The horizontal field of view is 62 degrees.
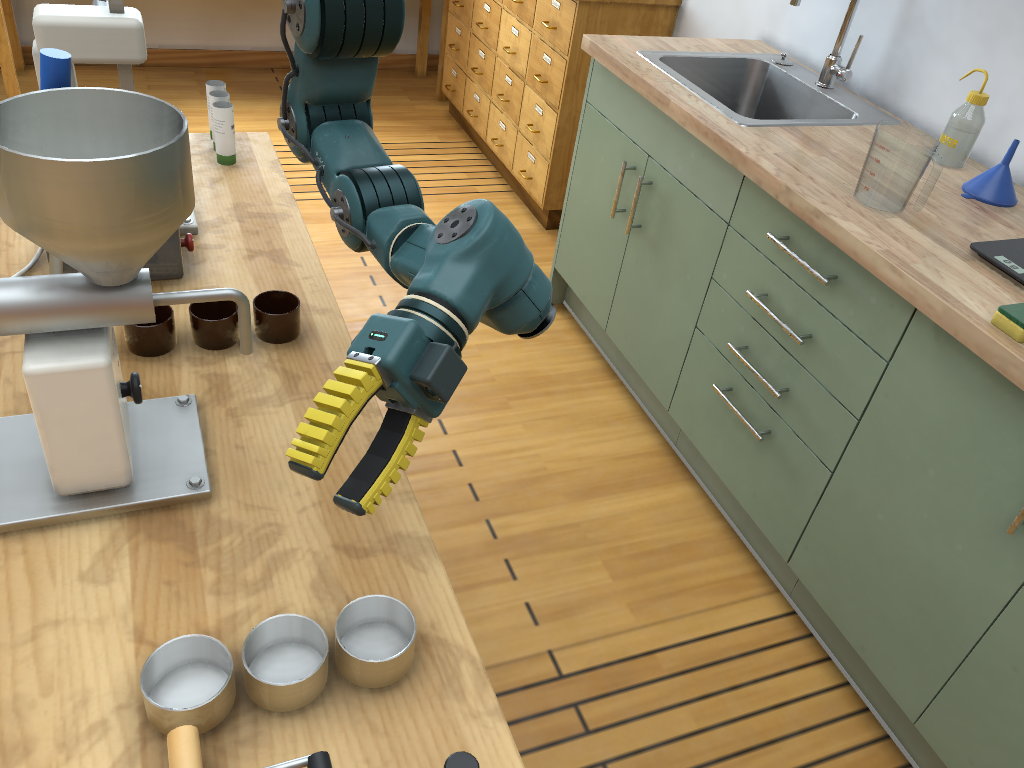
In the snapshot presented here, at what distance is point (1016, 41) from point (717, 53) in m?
0.791

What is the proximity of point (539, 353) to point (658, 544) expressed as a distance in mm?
825

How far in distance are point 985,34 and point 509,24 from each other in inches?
75.76

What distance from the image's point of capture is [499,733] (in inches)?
27.42

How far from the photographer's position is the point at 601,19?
2929mm

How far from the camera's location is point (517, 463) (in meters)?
2.303

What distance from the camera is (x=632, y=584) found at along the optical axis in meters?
2.023

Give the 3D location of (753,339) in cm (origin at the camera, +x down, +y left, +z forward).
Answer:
(-10.2, -55.5, 194.8)

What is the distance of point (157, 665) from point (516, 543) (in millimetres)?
1438

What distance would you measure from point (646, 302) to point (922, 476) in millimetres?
976

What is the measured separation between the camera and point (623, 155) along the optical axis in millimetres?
2375

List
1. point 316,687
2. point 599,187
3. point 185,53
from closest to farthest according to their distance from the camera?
point 316,687, point 599,187, point 185,53

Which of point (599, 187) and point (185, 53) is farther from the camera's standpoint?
point (185, 53)

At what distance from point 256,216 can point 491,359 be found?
1397 mm

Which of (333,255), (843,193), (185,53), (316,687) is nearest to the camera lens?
(316,687)

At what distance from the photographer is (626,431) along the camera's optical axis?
2.476m

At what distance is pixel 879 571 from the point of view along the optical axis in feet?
5.500

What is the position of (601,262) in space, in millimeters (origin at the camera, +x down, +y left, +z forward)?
(-368, -271, 2568)

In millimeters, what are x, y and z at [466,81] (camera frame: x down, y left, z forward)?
(-1398, 210, 3915)

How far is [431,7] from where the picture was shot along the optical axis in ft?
15.000

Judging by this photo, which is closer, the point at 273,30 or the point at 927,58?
the point at 927,58

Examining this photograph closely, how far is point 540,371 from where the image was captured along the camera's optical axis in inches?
104.39

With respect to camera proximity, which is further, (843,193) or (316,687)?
(843,193)
